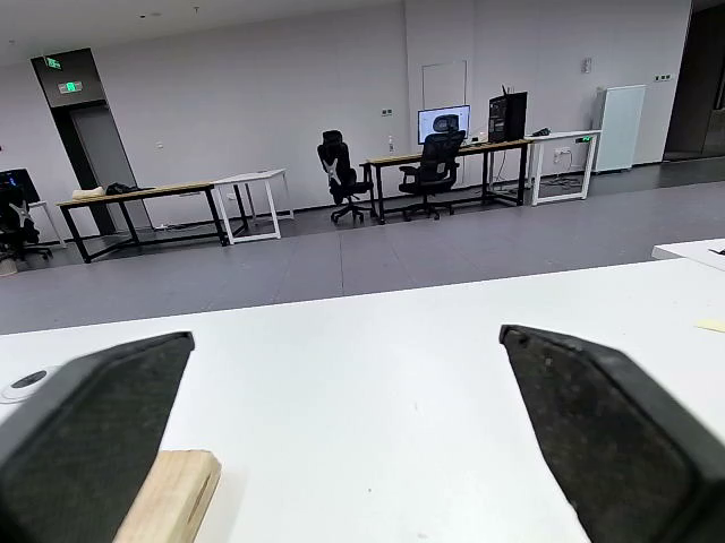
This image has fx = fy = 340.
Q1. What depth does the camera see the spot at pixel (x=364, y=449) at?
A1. 0.222 meters

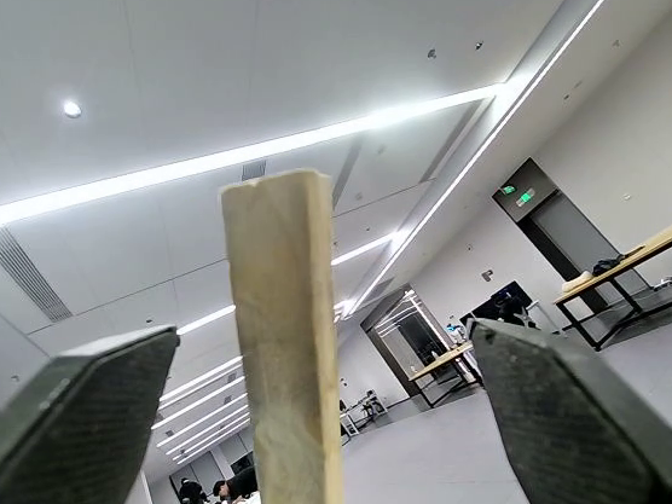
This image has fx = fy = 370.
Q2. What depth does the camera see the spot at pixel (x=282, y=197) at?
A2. 0.087 meters

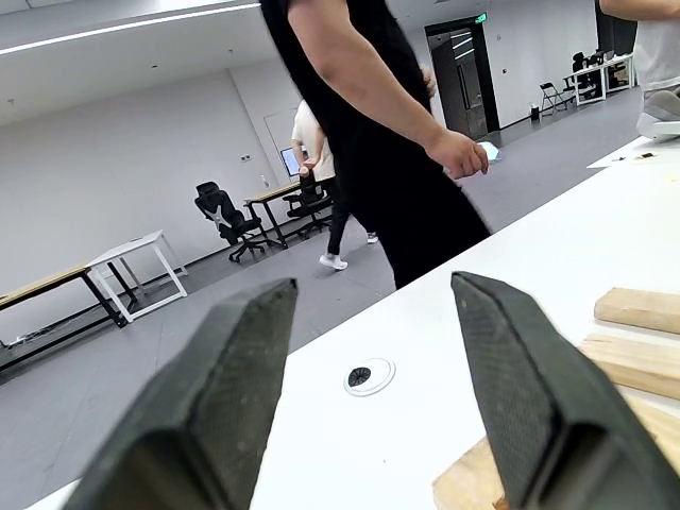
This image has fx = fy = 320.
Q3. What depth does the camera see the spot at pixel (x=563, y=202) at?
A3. 0.718 meters

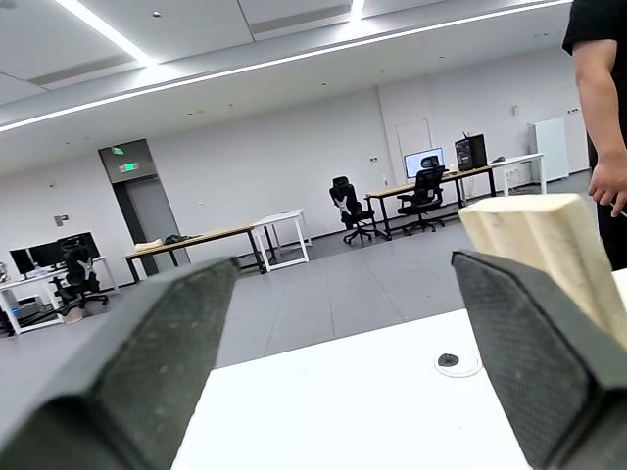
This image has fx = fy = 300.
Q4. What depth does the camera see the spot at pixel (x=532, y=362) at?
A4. 0.060 meters

